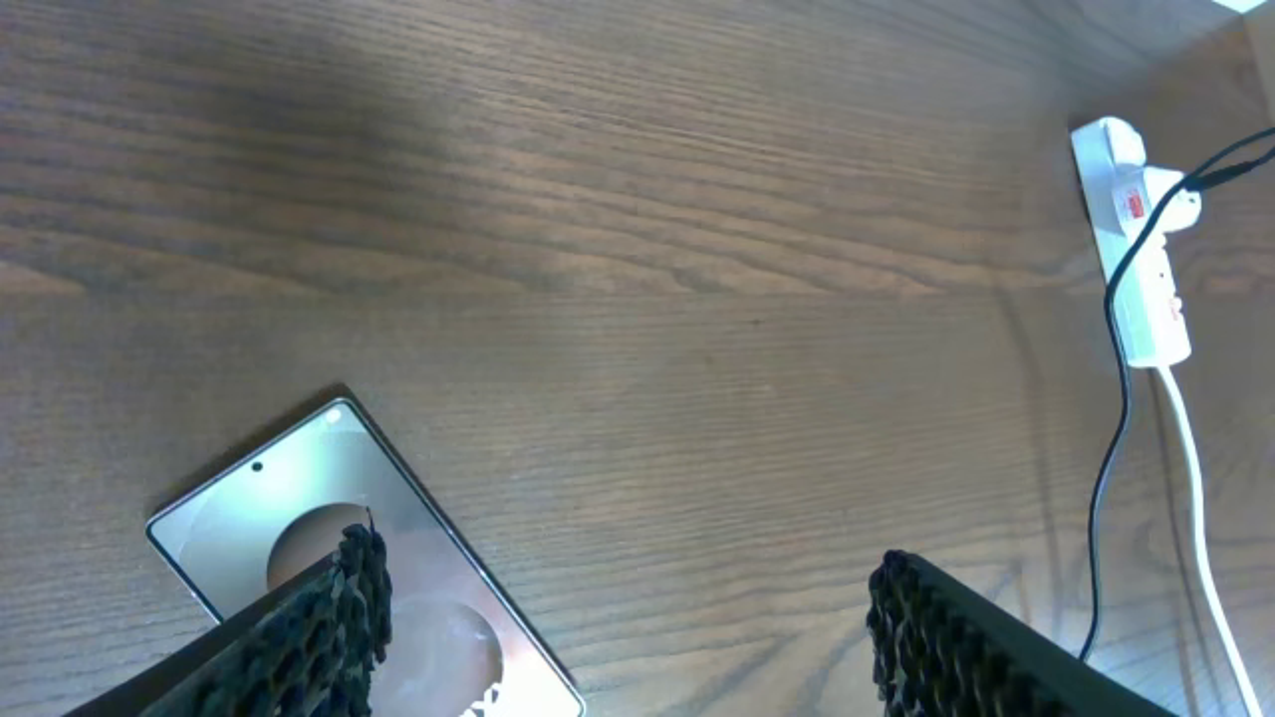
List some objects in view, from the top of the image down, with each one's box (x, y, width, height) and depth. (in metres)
- white power strip: [1072, 118, 129, 250]; 0.509 m
- silver metal plate: [147, 398, 437, 319]; 0.248 m

